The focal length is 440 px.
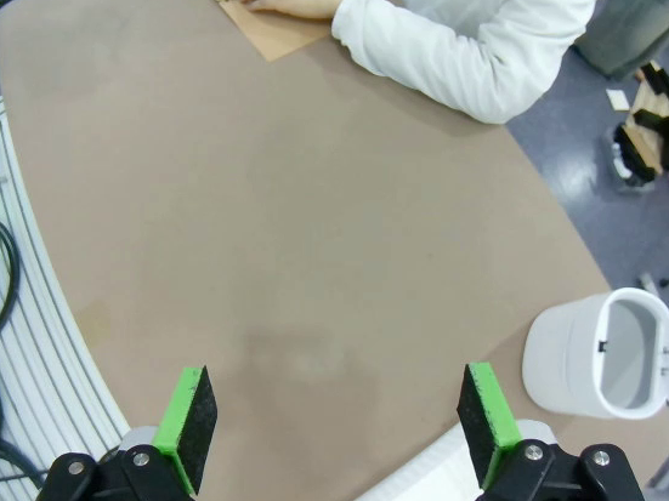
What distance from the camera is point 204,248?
1.550 feet

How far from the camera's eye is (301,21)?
56.5 centimetres

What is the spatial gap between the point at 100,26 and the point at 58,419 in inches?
22.64

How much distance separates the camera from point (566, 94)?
1715 mm

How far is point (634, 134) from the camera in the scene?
157.2 cm

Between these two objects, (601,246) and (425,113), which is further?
(601,246)

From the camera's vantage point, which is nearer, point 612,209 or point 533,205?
point 533,205

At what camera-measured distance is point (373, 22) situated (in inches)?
19.82

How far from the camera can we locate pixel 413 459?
0.438m

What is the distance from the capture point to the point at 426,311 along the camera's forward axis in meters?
0.486

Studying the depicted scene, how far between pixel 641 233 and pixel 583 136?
0.497m

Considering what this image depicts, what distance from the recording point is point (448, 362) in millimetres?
474

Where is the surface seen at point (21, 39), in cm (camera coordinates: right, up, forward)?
(-49.3, 33.2, 51.1)

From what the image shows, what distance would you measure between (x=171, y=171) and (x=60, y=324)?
297 mm

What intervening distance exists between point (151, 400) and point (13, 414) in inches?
12.44

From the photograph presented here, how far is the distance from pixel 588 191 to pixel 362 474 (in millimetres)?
1621

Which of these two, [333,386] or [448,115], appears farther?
[448,115]

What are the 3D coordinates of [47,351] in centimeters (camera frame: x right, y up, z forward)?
(-42.2, -14.6, 54.3)

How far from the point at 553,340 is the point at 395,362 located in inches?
6.87

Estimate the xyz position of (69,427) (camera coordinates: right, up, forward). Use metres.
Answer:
(-0.379, -0.251, 0.516)

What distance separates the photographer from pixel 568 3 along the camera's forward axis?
429 mm

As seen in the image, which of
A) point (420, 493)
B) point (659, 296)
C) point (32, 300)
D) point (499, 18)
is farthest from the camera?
point (659, 296)

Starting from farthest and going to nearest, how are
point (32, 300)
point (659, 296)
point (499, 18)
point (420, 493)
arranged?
point (659, 296) → point (32, 300) → point (499, 18) → point (420, 493)
